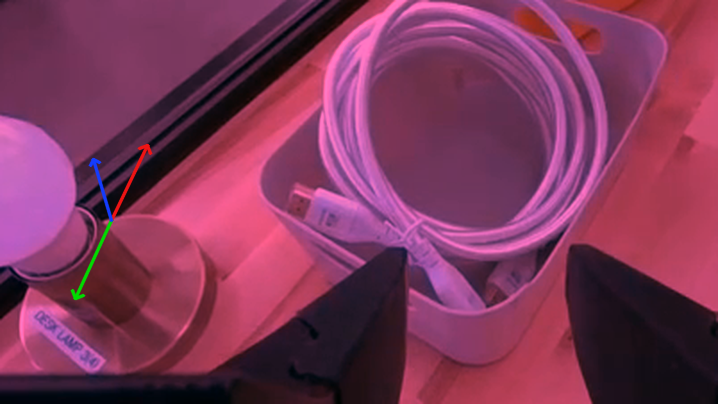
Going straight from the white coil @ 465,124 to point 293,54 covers 0.163 m.
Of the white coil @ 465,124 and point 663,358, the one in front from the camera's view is point 663,358.
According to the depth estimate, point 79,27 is 2.230 m from the camera.
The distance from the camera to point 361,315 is 0.077 m.
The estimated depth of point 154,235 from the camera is 0.357 m.
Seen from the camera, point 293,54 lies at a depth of 0.466 m.
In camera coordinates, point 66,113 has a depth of 1.952 m.
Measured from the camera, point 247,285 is 0.353 m away.
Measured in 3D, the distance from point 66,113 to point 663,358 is 2.137 m.
